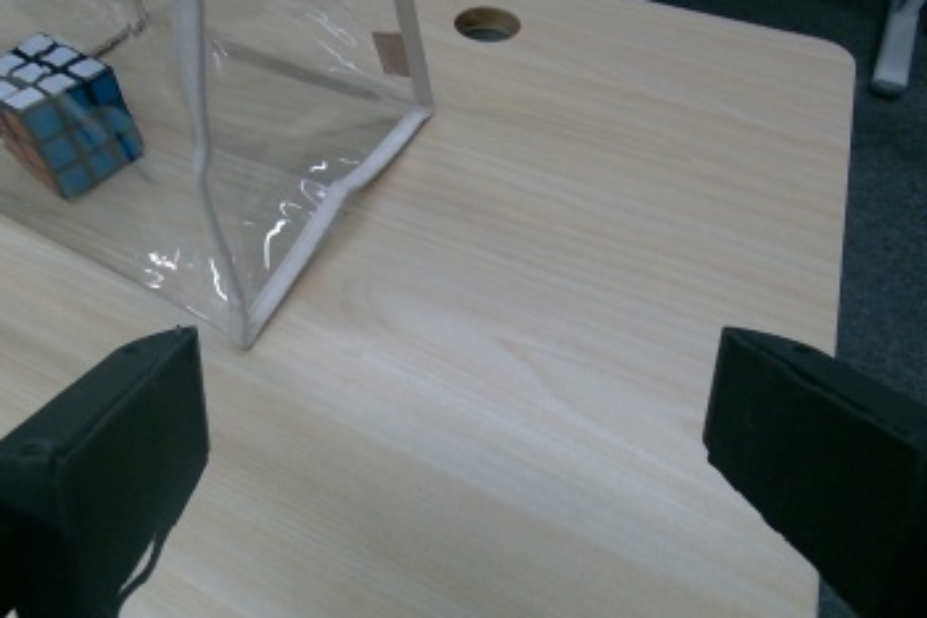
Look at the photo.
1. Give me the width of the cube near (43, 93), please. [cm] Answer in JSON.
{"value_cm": 7.0}
